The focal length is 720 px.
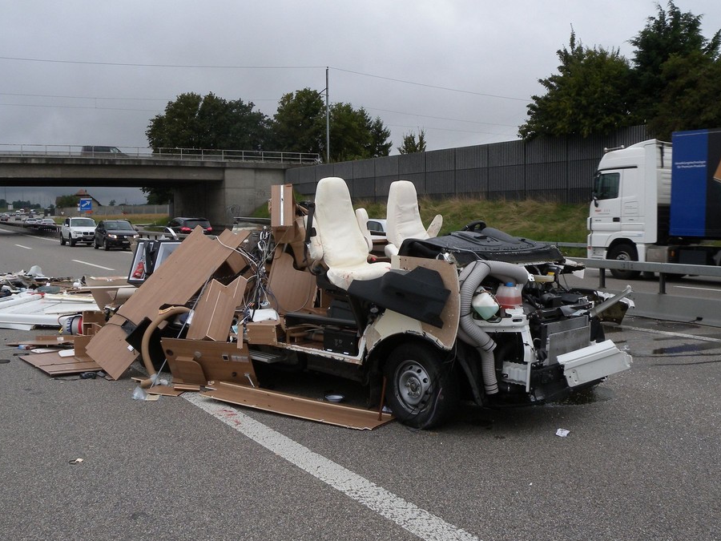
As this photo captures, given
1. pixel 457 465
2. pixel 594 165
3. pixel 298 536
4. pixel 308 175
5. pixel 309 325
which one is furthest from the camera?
pixel 308 175

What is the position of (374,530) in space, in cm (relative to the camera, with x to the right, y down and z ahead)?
(8, 144, 400)

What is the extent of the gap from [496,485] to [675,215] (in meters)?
15.3

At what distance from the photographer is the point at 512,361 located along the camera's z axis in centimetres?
554

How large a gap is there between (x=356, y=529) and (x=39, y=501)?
2.00m

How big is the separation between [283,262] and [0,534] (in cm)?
415

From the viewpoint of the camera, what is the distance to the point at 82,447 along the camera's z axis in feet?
17.6

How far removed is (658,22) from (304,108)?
4697cm

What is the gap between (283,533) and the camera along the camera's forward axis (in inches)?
155

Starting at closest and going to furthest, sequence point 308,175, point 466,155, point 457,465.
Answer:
point 457,465
point 466,155
point 308,175

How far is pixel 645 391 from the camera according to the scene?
7.18 metres

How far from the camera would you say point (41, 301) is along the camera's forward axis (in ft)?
40.8

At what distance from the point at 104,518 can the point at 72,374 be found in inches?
162

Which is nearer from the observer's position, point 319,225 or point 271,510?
point 271,510

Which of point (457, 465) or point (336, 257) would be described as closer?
point (457, 465)

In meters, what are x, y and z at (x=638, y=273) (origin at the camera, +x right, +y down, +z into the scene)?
(7.63, 0.09, 20.16)

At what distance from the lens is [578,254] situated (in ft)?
88.3

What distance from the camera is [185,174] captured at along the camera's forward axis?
2221 inches

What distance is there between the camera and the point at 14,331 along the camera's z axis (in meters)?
10.9

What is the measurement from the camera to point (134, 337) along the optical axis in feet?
24.7

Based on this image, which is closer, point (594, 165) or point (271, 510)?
point (271, 510)

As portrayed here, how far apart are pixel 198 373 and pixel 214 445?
67.0 inches

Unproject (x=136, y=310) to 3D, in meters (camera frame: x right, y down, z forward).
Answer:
(-2.47, 0.44, 7.77)
